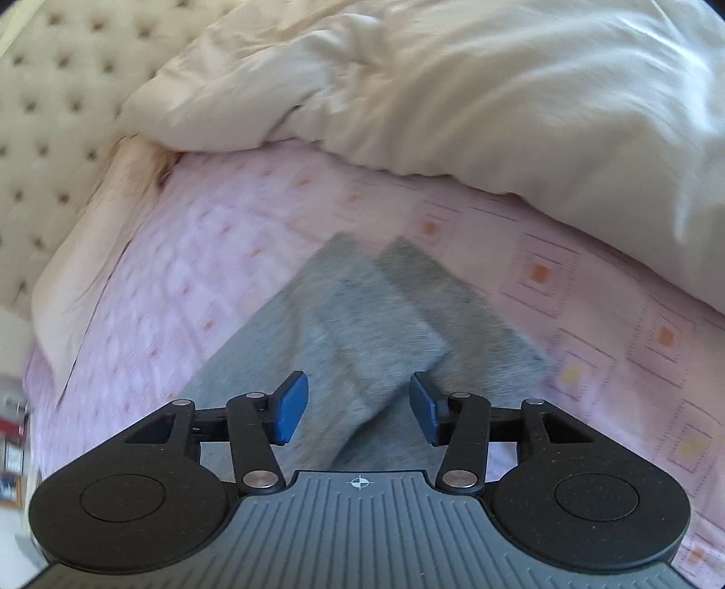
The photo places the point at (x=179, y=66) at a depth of 55.5 cm.
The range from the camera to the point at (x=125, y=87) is 69.4 cm.
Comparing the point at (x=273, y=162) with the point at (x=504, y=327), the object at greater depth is the point at (x=273, y=162).
